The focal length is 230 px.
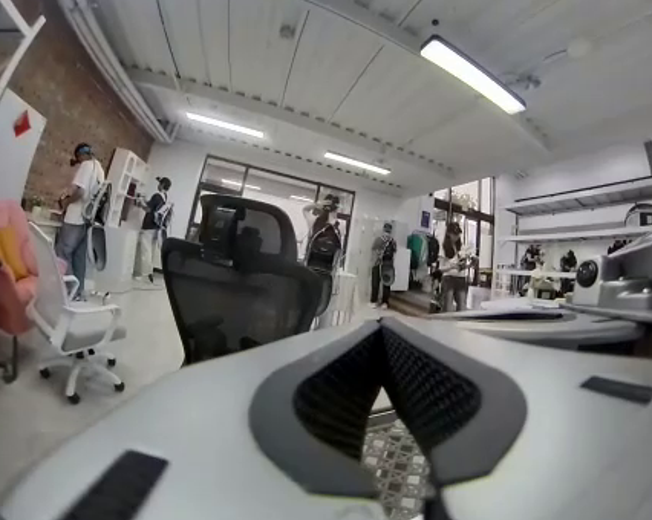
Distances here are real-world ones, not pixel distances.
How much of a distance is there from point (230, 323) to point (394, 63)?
232.6 cm

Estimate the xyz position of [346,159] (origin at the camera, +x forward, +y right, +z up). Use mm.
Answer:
(3424, 301, 1600)

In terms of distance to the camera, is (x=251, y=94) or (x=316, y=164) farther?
(x=316, y=164)

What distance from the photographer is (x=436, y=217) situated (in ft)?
14.337

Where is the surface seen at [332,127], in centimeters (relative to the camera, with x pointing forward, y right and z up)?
(295.8, 4.8, 189.9)

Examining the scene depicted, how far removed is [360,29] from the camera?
1.054 m

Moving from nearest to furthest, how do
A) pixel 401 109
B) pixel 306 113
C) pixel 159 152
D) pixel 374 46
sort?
pixel 374 46
pixel 401 109
pixel 306 113
pixel 159 152

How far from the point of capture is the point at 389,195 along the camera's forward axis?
16.731 ft

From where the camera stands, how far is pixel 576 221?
265.7 centimetres

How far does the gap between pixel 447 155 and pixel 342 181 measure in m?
2.368

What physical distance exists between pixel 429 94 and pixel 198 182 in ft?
13.923

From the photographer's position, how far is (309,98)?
7.813ft

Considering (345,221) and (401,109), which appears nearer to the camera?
(401,109)

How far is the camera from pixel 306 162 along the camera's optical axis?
15.119 ft

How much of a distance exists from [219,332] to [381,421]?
49.6 centimetres

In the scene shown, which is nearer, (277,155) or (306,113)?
(306,113)

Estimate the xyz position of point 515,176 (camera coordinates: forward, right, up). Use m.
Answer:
(3.501, 3.866, 1.576)

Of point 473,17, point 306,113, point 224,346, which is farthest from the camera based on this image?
point 306,113

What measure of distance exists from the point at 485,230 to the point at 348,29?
414.4 centimetres

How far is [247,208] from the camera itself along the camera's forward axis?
55.1 centimetres

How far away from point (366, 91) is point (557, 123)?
2.393 m

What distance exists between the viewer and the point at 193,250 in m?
0.585

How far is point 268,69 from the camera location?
1946mm
